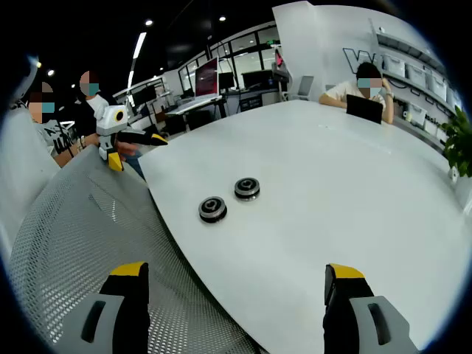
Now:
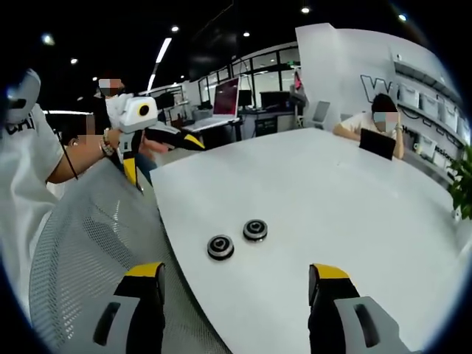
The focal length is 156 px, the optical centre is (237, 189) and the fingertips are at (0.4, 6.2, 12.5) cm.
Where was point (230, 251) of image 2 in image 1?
[223, 211]
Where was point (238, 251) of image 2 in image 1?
[231, 211]
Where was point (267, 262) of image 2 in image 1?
[263, 218]
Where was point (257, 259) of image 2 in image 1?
[252, 217]
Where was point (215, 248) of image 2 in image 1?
[207, 210]
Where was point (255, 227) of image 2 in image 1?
[246, 184]
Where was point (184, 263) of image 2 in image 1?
[176, 233]
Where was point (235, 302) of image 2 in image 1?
[233, 265]
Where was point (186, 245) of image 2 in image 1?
[177, 213]
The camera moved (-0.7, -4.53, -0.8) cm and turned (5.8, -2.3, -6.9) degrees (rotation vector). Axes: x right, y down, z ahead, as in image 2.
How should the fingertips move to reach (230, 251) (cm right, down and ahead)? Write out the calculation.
In image 1: (223, 211)
Lens distortion: too large to triangulate
Depth ~ 23.0 cm
Right of the camera ~ -1.1 cm
Down from the camera ~ 9.7 cm
From the fingertips = (right, down, depth) - fingertips = (-1.1, 9.7, 23.0) - (0.4, 6.2, 12.5) = (-1.5, 3.5, 10.5) cm
If I closed now, would that point be between the fingertips? no
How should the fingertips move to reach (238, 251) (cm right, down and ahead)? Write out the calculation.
In image 1: (231, 211)
Lens distortion: too large to triangulate
Depth ~ 24.4 cm
Right of the camera ~ 0.2 cm
Down from the camera ~ 10.4 cm
From the fingertips = (right, down, depth) - fingertips = (0.2, 10.4, 24.4) - (0.4, 6.2, 12.5) = (-0.2, 4.2, 11.9) cm
If I closed now, would that point be between the fingertips? no
